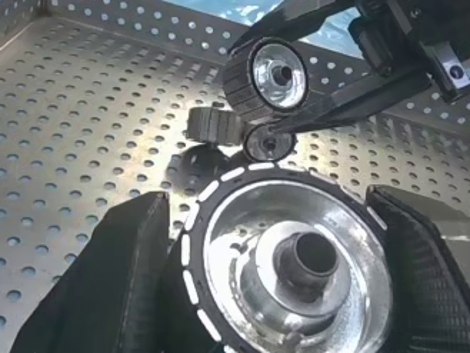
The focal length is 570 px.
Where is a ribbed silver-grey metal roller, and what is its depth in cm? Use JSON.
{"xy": [280, 329], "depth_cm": 8.0}
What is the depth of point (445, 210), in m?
0.086
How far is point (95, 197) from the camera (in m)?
0.304
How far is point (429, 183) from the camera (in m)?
0.390
